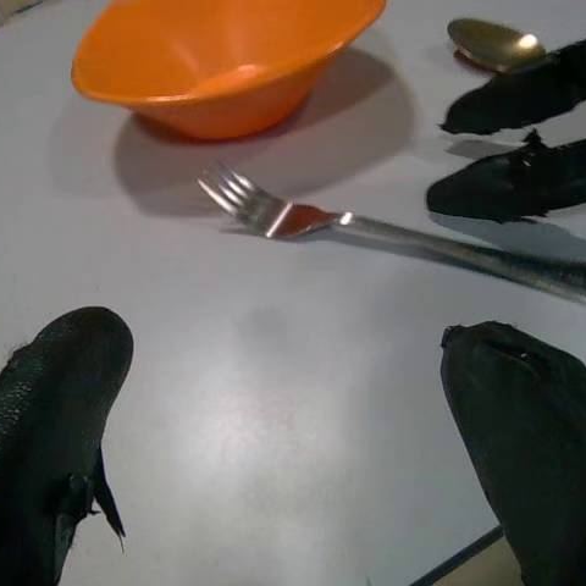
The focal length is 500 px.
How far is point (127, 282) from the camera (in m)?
0.243
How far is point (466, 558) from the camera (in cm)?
14.9
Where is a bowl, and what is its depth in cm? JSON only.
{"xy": [209, 67], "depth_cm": 32.2}
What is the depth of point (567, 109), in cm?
21.5
